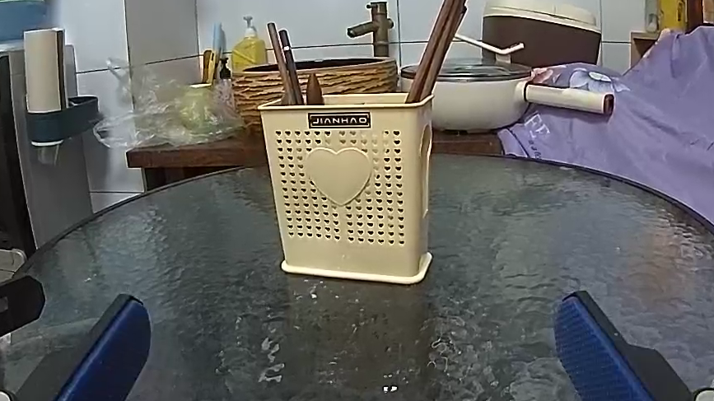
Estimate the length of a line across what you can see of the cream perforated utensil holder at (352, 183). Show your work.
True size ≈ 13.4 cm
Edges: (273, 188), (427, 188)
Size in the image = 427 - 273 = 154 px
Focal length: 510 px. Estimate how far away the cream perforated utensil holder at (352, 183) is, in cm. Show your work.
Distance from the camera = focal length × true size / size in the image = 510 × 13.4 / 154 = 44.4 cm
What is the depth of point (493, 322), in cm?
35.6
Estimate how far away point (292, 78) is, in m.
0.482
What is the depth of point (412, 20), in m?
1.377
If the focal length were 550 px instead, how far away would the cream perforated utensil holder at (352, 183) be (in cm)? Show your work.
Distance from the camera = focal length × true size / size in the image = 550 × 13.4 / 154 = 47.9 cm
